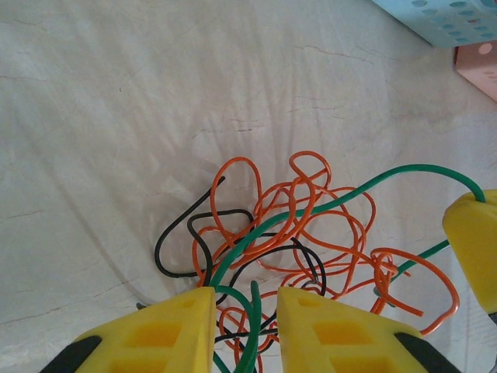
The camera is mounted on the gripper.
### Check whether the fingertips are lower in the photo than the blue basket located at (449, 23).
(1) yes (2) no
1

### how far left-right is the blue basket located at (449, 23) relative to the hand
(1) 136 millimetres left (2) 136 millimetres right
2

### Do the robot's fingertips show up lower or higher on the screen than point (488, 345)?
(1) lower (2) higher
2

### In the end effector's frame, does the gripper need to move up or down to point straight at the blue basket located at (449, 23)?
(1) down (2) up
2

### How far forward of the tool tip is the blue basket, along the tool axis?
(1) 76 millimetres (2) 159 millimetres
2

